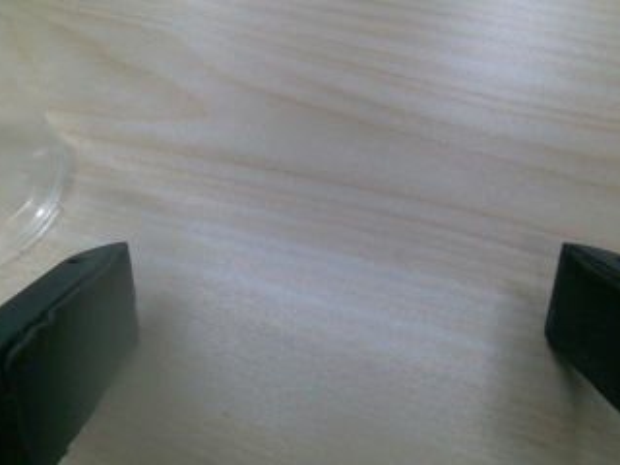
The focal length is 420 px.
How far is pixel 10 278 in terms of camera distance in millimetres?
107

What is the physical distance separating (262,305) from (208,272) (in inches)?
0.66

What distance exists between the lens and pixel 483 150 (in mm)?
127

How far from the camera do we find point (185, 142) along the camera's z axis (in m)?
0.126

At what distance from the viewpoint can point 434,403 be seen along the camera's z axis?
9.6cm

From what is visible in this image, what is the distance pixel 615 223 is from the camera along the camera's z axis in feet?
0.383

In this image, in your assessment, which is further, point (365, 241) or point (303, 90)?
point (303, 90)

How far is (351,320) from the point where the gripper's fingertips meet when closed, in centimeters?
1.8

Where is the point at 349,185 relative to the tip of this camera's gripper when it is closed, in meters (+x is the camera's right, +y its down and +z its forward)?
(0.004, -0.020, 0.008)

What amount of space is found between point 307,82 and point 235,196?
48mm

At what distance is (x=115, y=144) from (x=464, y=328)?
0.364ft

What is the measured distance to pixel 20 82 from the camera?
0.444 feet

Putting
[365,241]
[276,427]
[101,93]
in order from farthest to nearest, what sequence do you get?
[101,93] → [365,241] → [276,427]

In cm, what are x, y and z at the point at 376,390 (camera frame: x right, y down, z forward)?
(1.5, 3.6, 9.7)

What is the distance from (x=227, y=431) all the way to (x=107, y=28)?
140 mm

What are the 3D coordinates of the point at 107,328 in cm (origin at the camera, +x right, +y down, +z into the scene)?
(-3.5, 1.7, 7.2)

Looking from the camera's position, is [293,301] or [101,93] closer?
[293,301]

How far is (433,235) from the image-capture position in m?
0.114

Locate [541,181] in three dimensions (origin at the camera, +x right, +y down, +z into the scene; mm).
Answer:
(67, -15, 122)

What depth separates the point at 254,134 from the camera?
0.128 m

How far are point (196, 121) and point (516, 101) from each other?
10.2 cm

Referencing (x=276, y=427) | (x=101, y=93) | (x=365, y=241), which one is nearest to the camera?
(x=276, y=427)

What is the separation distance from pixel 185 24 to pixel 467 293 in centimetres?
13.1

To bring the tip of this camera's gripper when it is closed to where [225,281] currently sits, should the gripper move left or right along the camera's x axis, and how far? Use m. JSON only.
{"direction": "left", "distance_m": 0.029}

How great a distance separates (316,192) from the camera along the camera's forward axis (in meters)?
0.119

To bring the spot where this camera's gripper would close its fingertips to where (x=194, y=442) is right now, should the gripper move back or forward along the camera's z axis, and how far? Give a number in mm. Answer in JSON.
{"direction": "back", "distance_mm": 21}
